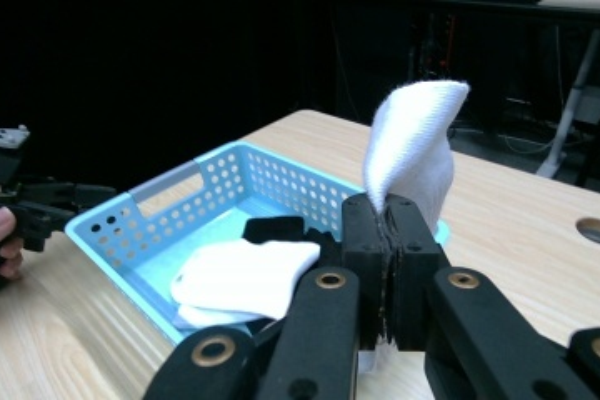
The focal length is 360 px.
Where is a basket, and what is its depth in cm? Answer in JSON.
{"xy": [140, 235], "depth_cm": 38.7}
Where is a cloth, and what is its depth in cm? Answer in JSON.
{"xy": [407, 169], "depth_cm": 12.0}
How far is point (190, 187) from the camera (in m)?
0.526
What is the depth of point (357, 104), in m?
1.684
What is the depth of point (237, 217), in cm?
45.8
